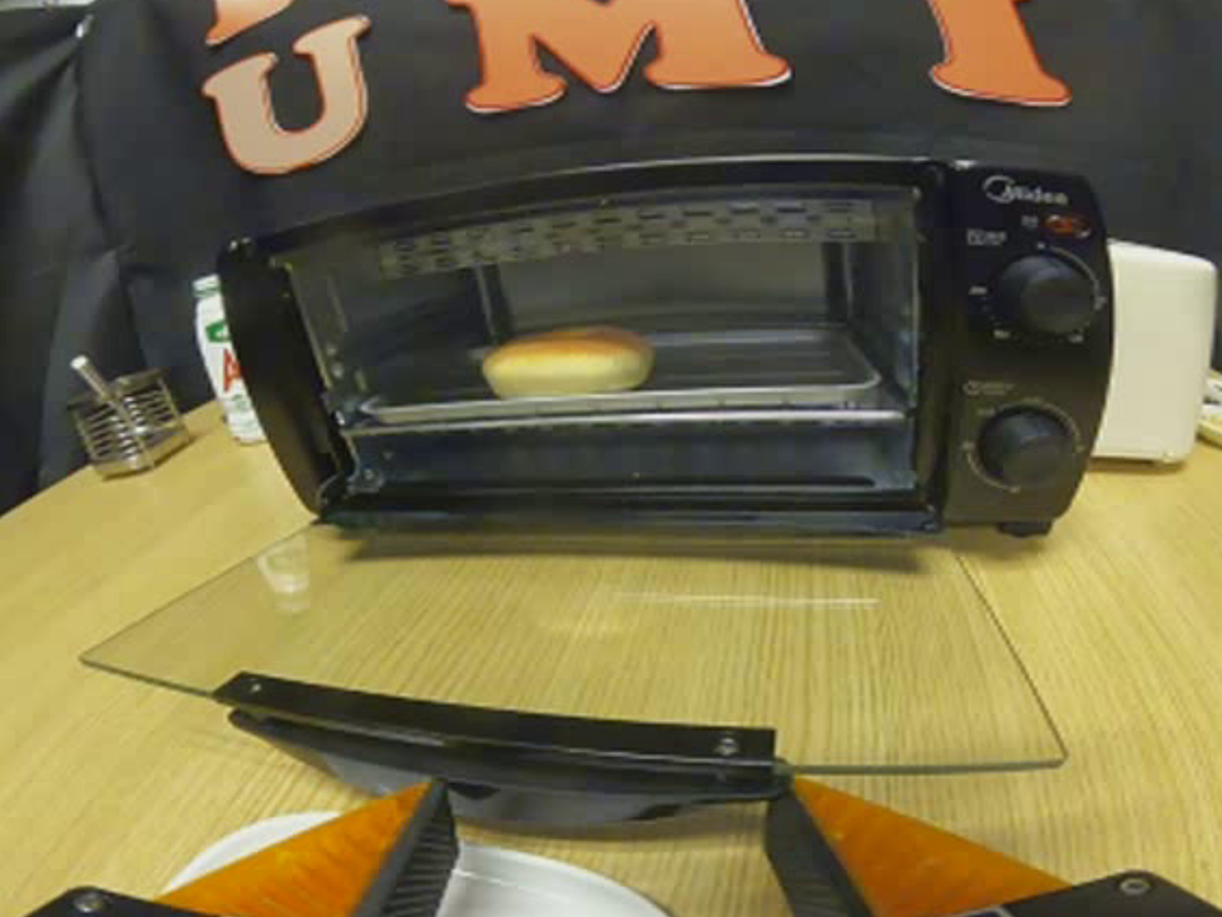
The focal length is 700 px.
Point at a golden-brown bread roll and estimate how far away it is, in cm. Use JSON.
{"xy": [568, 365], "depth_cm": 30.3}
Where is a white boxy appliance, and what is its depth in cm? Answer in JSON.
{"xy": [1158, 352], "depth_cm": 26.6}
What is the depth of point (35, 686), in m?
0.272
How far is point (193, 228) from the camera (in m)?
0.905
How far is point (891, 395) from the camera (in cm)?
26.4
